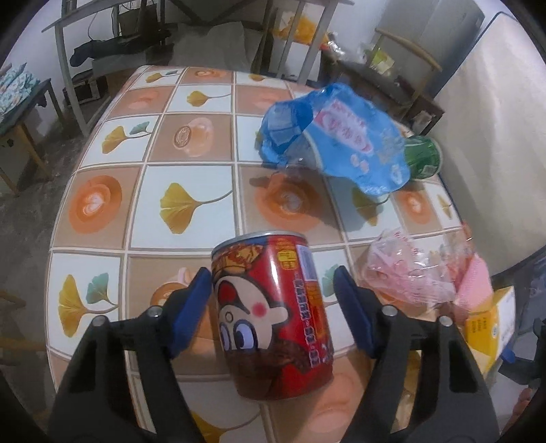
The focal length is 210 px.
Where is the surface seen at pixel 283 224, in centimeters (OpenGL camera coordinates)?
(0.9, -0.7, -18.8)

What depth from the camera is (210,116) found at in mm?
243

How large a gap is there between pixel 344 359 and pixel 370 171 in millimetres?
170

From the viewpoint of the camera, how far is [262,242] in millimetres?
99

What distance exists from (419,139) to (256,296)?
11.45 inches

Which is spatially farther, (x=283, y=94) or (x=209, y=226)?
(x=283, y=94)

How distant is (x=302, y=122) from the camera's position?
18.1 cm

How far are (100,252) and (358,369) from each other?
0.790 ft

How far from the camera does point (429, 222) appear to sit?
0.244 metres

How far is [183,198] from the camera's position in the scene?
0.176 metres

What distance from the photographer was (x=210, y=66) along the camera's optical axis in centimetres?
87.5

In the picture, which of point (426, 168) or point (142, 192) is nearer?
point (142, 192)

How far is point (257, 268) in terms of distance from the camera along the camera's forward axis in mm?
94

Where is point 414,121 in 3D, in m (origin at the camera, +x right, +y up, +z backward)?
(0.934, 0.635, -1.051)

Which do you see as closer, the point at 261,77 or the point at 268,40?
the point at 261,77

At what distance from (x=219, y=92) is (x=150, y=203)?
8.54 inches

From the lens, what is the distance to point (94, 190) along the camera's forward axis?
5.98 inches
